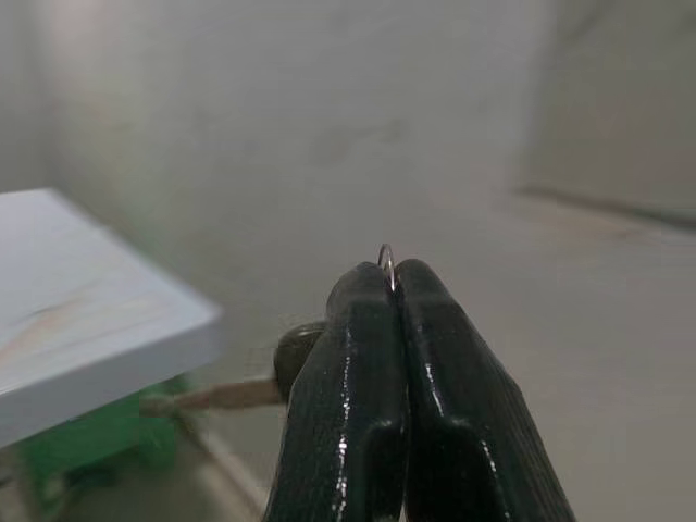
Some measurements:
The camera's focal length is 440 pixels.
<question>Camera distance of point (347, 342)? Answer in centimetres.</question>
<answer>It's roughly 6.6 centimetres from the lens.</answer>
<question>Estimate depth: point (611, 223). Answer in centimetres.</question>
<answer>Depth: 32.3 centimetres.</answer>
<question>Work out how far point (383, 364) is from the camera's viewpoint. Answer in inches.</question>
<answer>It's about 2.5 inches away.</answer>
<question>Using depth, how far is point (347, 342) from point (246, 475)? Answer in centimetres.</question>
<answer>Around 106.3 centimetres.</answer>
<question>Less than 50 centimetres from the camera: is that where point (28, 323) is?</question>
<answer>yes</answer>
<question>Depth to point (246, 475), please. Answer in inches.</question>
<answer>It's 38.9 inches away.</answer>
